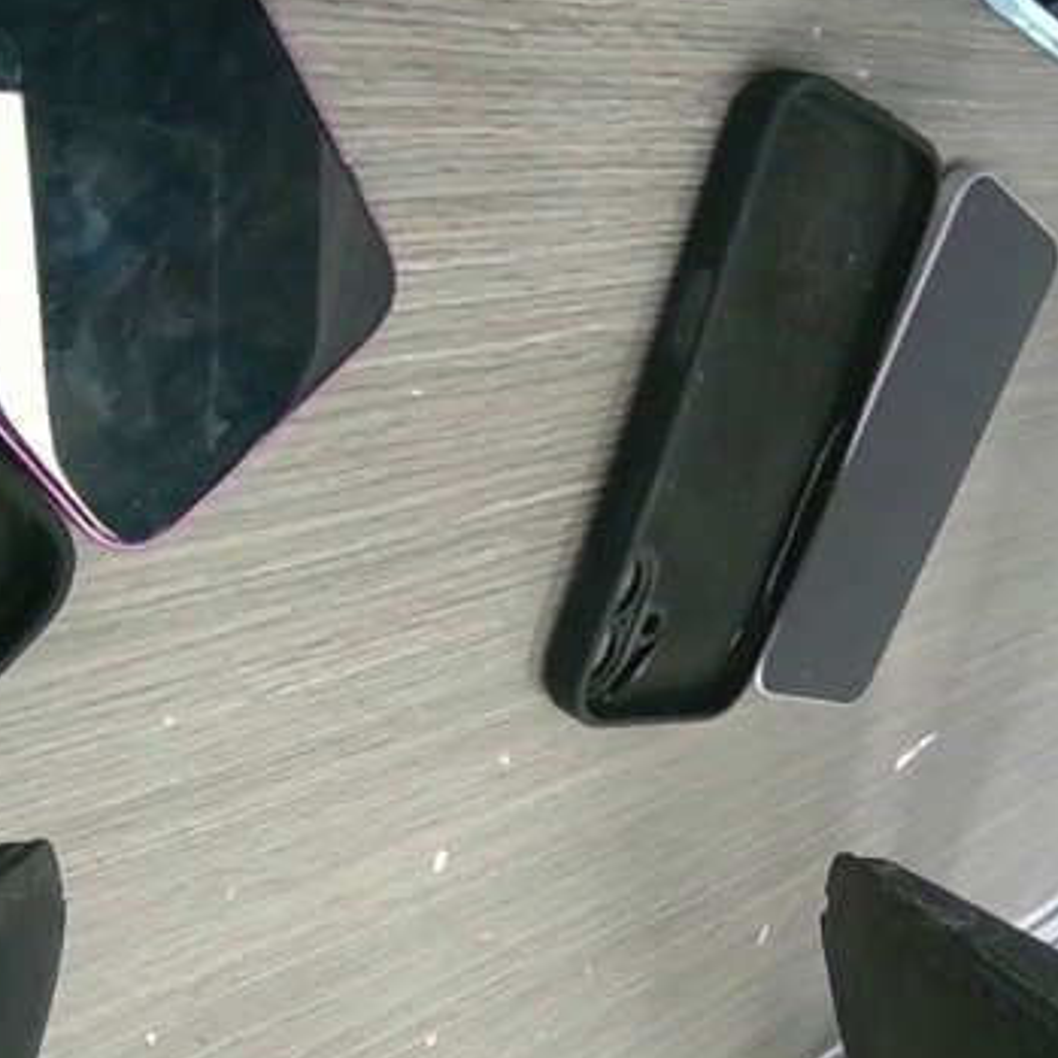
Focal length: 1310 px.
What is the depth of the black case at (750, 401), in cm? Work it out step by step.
Real size ≈ 15.4 cm
Edges: (644, 718), (853, 95)
Size in the image = √((853 - 644)² + (718 - 95)²) = 657 px
Distance = focal length · real size / size in the image = 1310 · 15.4 / 657 = 30.7 cm
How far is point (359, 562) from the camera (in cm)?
26.3
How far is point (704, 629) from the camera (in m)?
0.345
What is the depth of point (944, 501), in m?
0.393
